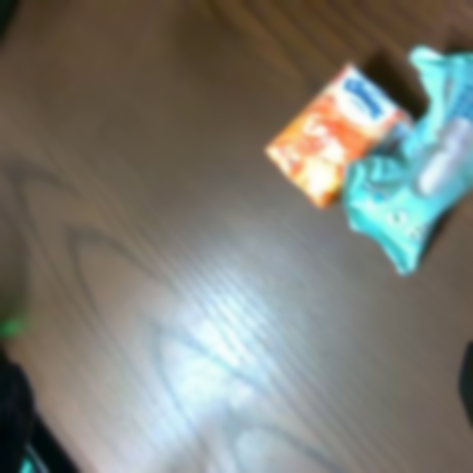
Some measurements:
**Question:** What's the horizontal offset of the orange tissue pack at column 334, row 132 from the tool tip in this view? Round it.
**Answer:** right by 6 centimetres

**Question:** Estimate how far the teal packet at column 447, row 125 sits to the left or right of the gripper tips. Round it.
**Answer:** right by 11 centimetres

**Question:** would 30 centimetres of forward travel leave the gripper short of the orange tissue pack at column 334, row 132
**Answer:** no

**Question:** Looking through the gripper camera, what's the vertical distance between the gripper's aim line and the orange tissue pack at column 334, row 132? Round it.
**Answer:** up by 2 centimetres

